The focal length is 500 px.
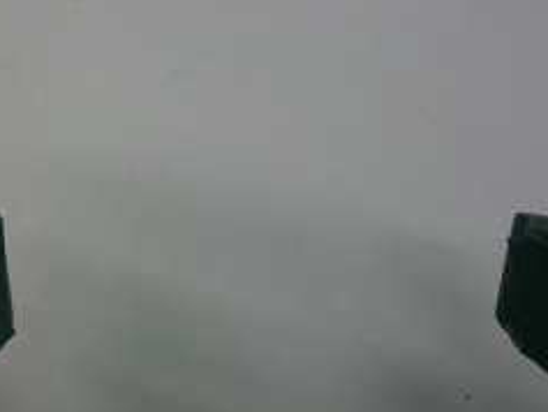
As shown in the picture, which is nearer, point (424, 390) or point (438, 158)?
point (424, 390)

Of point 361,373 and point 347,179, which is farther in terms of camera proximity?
point 347,179

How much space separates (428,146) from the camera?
0.15m

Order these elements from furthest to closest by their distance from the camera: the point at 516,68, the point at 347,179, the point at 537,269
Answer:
the point at 516,68, the point at 347,179, the point at 537,269

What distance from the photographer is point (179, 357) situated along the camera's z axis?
0.371 feet

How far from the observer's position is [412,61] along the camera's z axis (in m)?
0.17

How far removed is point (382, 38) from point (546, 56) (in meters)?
0.05

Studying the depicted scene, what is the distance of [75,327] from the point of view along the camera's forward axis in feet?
0.37

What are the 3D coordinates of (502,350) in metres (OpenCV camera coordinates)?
(0.052, 0.033, 0.123)

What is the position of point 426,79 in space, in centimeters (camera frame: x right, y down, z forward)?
(4.8, -4.1, 17.0)

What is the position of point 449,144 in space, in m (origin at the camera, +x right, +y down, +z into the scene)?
(0.051, -0.018, 0.156)

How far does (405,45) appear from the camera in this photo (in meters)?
0.18

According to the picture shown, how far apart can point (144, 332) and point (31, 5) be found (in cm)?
13.3

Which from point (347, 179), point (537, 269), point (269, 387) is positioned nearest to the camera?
point (537, 269)

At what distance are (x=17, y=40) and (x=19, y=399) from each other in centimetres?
12.1

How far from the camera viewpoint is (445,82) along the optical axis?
17.0 cm

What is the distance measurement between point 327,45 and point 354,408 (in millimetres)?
117

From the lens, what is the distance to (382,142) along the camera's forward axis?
6.05 inches

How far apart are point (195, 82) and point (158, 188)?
1.67 inches

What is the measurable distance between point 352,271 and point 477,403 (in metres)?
0.04

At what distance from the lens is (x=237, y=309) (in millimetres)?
121

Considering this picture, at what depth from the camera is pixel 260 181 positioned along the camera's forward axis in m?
0.14

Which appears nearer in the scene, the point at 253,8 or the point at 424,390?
the point at 424,390
